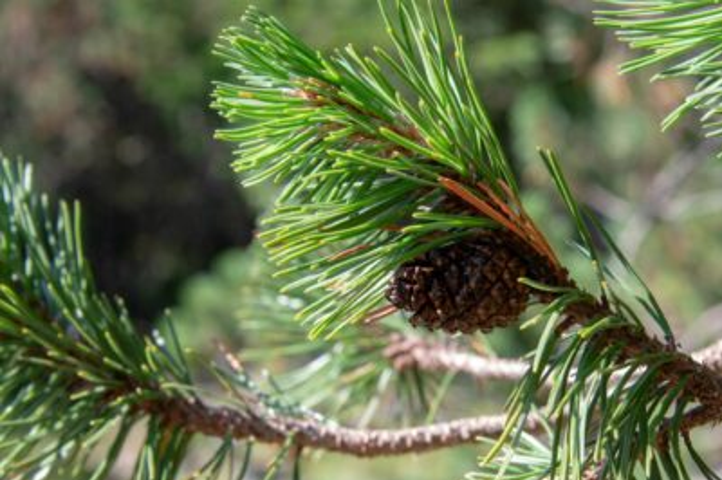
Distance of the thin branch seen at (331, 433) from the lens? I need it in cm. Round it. 48 cm.
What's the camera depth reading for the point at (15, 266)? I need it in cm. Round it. 49 cm.
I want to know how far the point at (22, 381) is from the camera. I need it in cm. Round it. 48 cm.
